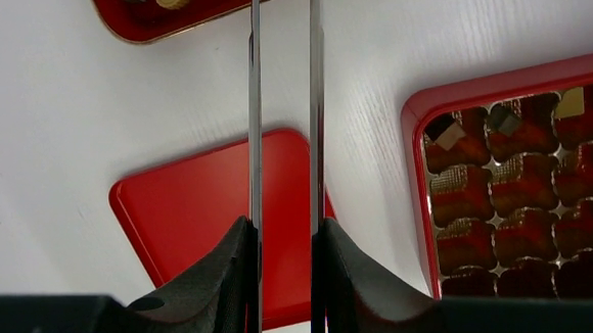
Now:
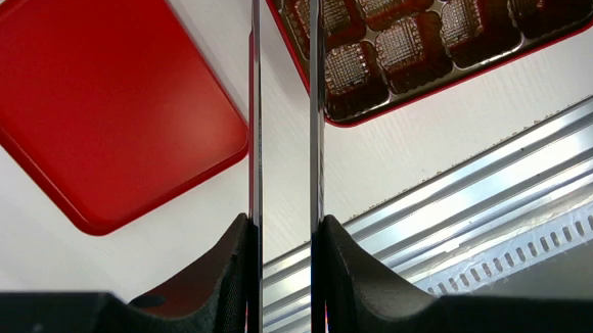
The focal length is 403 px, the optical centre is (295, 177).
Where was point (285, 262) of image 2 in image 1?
out of view
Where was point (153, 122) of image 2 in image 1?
[277, 264]
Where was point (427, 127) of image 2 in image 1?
hidden
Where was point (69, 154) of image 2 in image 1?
hidden
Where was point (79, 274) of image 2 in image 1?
out of view
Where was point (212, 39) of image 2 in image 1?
[349, 216]
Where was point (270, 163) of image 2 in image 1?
hidden
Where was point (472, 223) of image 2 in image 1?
out of view
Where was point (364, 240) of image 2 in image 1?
out of view
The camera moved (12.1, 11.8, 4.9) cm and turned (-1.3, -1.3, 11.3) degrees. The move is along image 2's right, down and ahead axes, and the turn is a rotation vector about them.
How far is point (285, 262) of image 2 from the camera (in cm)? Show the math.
Match in image 1: out of view, so can't triangulate
Estimated depth ~ 38.2 cm
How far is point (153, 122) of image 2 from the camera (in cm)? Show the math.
Match in image 1: (277, 264)
Lens distortion: small
Corrected for the turn = (277, 264) rotated by (1.3, 1.3, -11.3) degrees = (303, 255)
Disparity in x = 303 - 153 = 150 px
Pixels from centre = 303 - 295 = 8 px
Depth = (focal length * move right - pixels from centre * move ahead) / disparity = (403 * 12.1 - 8 * 4.9) / 150 = (4876.3 - 39.2) / 150 = 4837.1 / 150 = 32.2 cm
